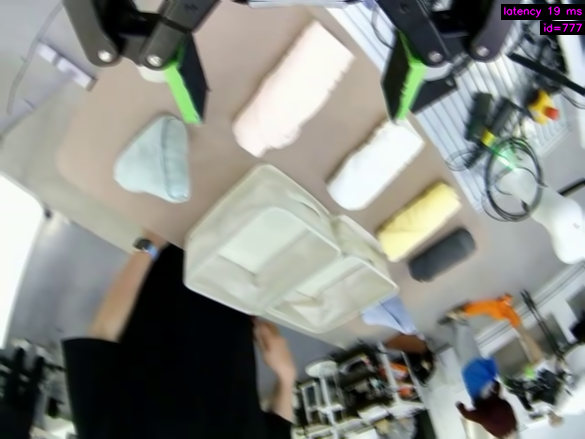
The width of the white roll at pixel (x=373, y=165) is 3.5 in.
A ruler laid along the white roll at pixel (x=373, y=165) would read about 8.4 in.
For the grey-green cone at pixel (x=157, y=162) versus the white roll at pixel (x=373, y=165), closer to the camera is the grey-green cone.
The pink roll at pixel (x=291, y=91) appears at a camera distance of 19.6 in.
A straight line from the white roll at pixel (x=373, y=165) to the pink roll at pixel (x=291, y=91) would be 8.8 in long.
